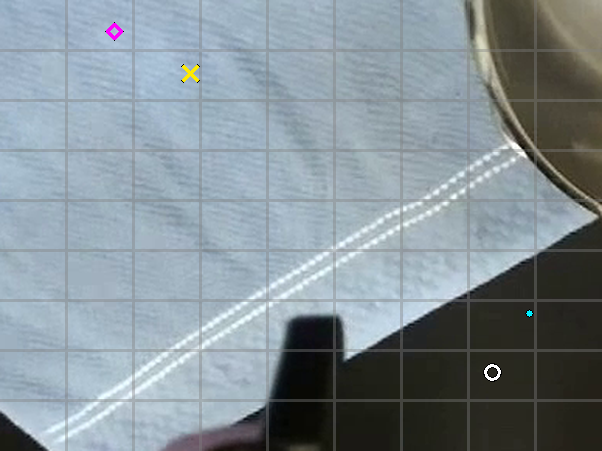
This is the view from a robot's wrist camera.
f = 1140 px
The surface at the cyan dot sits 65.2 cm from the camera.
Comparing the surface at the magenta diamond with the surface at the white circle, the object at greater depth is the surface at the white circle.
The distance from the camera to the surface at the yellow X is 59.0 cm.
